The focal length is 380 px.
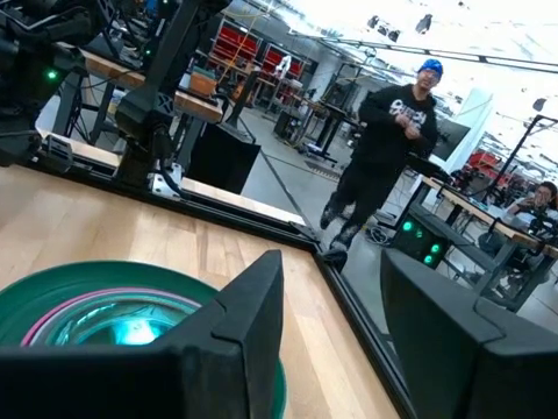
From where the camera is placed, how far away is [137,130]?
0.603 meters

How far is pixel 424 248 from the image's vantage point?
11.450 feet

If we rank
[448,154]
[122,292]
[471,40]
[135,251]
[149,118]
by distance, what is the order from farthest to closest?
[471,40], [448,154], [149,118], [135,251], [122,292]

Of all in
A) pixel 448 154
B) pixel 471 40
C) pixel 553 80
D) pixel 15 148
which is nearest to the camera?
pixel 15 148

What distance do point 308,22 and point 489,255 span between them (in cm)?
395.5

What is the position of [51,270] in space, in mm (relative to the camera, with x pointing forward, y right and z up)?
(356, -211, -57)

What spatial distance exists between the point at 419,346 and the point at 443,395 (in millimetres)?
11

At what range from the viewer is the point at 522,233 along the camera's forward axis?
2999 millimetres

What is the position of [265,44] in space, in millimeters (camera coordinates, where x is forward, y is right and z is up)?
(5285, -184, 2312)

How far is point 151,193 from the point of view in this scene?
661 millimetres

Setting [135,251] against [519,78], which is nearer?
[135,251]

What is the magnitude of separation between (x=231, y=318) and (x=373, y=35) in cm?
603.0

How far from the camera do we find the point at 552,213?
3.137 m

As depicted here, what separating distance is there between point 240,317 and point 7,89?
500mm

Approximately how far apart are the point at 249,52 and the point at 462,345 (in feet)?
18.429

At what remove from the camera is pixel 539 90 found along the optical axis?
4424 millimetres

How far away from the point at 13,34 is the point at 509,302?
3.773m

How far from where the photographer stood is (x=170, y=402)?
0.121 feet

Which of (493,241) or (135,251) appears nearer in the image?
(135,251)

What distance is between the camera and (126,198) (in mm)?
649

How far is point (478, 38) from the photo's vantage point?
4.751m

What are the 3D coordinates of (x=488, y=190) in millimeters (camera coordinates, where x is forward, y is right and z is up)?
(3609, 2063, 189)

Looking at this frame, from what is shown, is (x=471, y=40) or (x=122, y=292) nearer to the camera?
(x=122, y=292)
